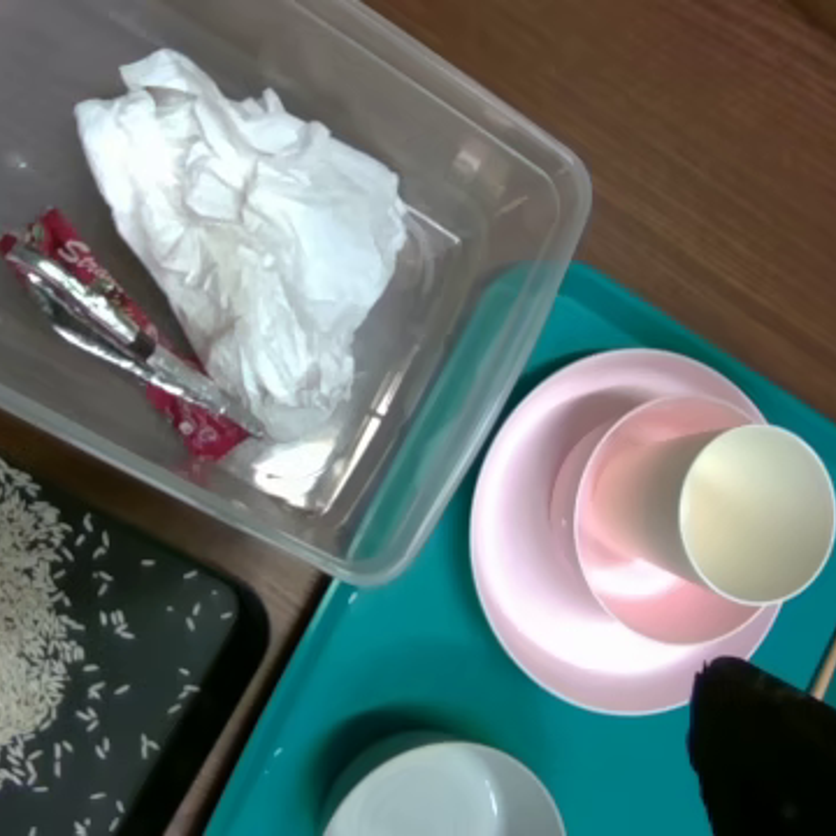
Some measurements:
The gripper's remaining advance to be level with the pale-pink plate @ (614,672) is 22.6cm.
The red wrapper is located 25.6cm from the end effector's fingertips.
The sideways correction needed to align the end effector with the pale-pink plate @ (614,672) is 14.6cm to the right.
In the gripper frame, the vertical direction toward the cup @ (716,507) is down.
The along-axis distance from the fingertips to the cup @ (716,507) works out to 20.6cm.
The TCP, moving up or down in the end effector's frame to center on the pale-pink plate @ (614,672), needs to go 22.0cm down.
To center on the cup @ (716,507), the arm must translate right.
